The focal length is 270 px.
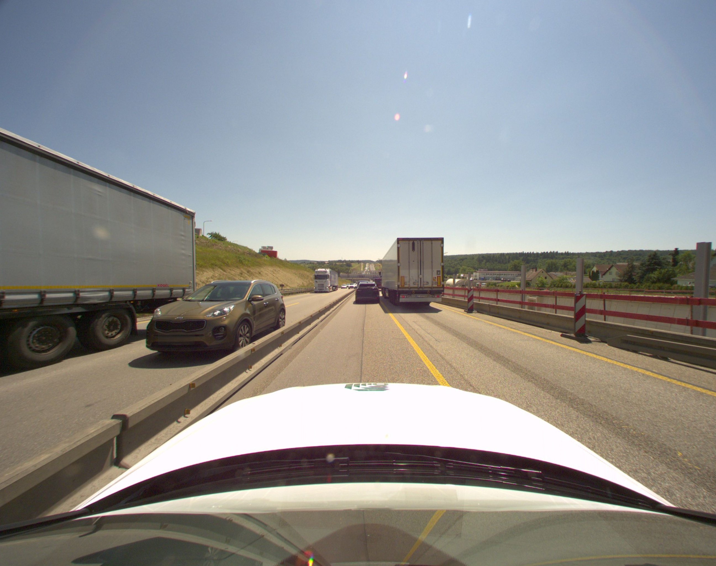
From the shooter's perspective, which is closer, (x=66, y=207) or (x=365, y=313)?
(x=66, y=207)

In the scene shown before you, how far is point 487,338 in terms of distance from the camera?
23.1 ft

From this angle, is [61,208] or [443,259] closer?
[61,208]

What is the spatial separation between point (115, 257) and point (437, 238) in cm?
1306

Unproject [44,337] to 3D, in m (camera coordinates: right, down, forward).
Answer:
(-5.98, 1.03, 5.02)

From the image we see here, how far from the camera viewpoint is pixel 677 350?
4.99 meters

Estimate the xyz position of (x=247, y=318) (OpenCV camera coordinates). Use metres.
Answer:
(-2.69, 0.85, 6.26)

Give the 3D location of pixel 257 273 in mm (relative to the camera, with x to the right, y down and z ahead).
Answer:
(-17423, -1346, 44327)

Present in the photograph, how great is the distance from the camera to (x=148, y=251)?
730cm

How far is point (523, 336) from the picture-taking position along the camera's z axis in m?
7.34

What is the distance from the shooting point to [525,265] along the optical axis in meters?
18.8

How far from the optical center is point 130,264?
6.69 meters

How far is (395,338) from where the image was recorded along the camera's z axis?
703 centimetres

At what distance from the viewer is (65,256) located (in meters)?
5.26

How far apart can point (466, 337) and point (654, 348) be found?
3576 millimetres

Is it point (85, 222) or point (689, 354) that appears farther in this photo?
point (85, 222)

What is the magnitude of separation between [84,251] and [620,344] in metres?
11.8

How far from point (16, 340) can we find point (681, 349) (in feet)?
38.8

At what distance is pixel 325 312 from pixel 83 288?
7500 mm

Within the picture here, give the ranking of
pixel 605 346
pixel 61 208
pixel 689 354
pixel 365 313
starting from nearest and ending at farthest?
pixel 689 354 < pixel 61 208 < pixel 605 346 < pixel 365 313

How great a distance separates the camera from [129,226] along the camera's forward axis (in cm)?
665

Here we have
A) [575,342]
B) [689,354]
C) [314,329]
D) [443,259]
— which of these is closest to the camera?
[689,354]

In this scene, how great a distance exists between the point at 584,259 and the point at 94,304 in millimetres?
19060
